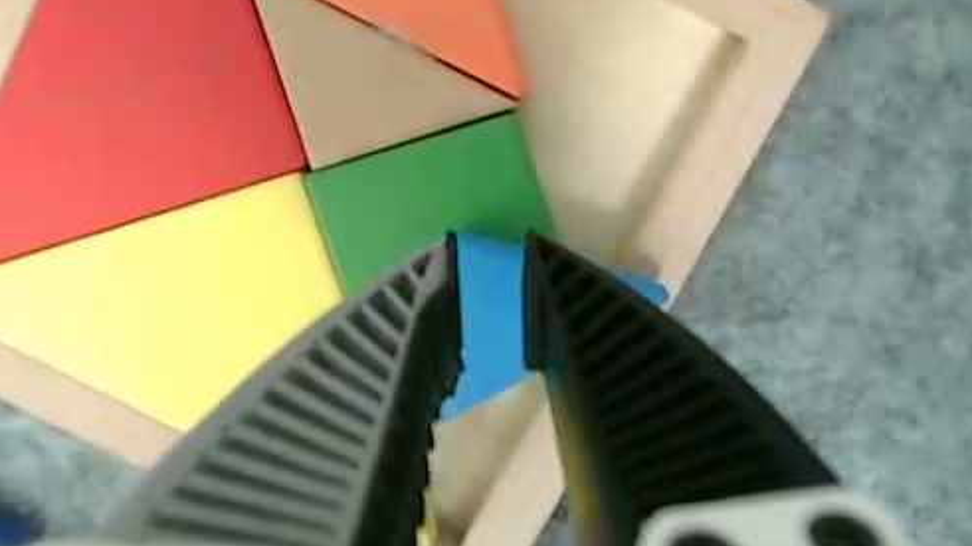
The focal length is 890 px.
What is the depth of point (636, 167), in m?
0.146
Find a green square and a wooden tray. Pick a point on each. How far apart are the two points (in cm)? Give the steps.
Green square: pixel (440, 194), depth ~ 14.1 cm
Wooden tray: pixel (784, 38), depth ~ 13.6 cm
Gap across the image ~ 5.8 cm
Depth gap = 14.1 - 13.6 = 0.5 cm
Distance = sqrt(gap across the image**2 + depth gap**2) = sqrt(5.8**2 + 0.5**2) = 5.8 cm
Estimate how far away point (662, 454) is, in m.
0.088
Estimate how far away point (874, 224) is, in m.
0.148
